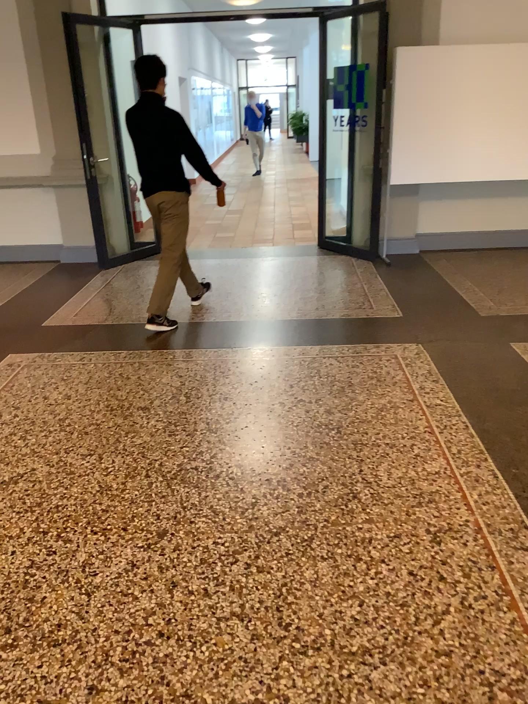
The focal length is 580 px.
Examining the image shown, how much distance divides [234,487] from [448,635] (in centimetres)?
103

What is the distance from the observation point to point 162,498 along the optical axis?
7.90 ft

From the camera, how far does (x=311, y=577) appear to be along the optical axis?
1967 millimetres

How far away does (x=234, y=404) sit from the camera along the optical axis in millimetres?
3152

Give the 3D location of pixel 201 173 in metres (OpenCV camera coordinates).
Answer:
(-0.43, -1.19, 4.05)

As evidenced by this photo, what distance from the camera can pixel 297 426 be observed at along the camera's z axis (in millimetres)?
2912

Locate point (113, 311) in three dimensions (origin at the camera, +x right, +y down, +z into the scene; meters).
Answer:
(-1.21, -0.27, 4.72)

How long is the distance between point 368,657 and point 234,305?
3.28 meters

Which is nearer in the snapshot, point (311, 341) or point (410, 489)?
point (410, 489)

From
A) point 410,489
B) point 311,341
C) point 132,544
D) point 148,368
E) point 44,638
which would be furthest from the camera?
point 311,341

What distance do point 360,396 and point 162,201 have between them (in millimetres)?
1974

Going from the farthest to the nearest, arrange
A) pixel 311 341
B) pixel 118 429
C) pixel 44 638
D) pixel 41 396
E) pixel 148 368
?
pixel 311 341
pixel 148 368
pixel 41 396
pixel 118 429
pixel 44 638

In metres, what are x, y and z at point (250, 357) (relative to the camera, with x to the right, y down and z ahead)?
(-0.08, 0.08, 3.73)

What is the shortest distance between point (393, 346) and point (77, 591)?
252 cm

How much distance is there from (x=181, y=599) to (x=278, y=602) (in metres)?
0.31

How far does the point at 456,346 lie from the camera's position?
149 inches

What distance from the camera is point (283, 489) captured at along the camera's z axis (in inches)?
96.0

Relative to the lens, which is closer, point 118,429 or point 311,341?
point 118,429

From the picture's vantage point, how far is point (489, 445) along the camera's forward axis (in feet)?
8.76

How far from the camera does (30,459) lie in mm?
2715

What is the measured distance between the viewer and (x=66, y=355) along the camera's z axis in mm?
3896

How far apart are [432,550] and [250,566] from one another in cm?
65

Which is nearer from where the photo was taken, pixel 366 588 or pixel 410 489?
pixel 366 588
